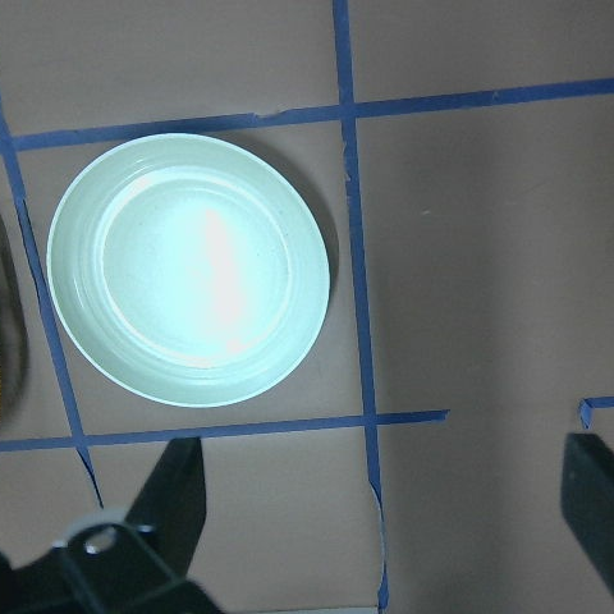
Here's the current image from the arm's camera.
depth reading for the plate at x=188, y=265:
0.44 m
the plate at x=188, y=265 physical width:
0.20 m
